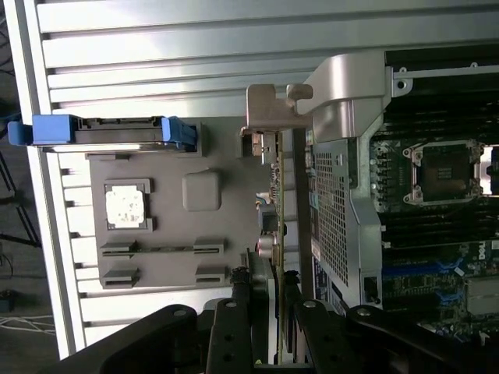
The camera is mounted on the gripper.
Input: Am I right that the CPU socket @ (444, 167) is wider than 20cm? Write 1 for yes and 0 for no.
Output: 0
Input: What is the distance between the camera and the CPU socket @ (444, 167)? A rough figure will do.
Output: Approximately 36cm.
